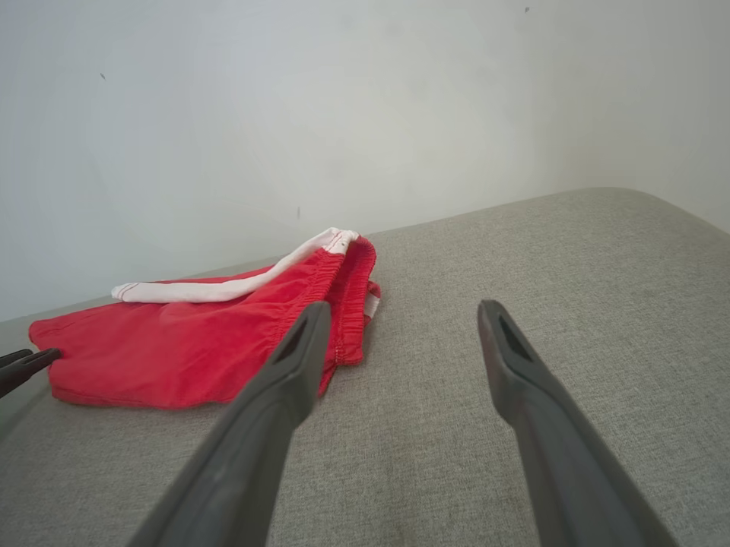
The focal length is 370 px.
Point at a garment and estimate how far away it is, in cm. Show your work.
Location: (164, 350)
Edges: (52, 385), (378, 297)
Span in the image = √((378 - 52)² + (385 - 297)²) = 338 px
Actual span ≈ 24.1 cm
Depth = focal length · actual span / span in the image = 370 · 24.1 / 338 = 26.4 cm
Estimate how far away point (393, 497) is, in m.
0.171
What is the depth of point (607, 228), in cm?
33.2
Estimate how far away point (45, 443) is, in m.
0.231
